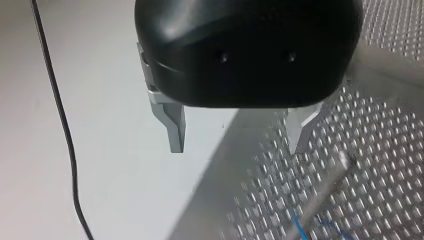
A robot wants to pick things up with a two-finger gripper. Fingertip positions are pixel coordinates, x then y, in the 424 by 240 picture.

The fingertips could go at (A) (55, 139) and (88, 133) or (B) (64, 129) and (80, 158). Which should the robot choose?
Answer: A

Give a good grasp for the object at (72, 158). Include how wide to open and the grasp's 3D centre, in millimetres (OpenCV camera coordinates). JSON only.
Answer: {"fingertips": [[50, 153], [93, 134]], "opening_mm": 46, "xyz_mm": [-153, 15, 327]}

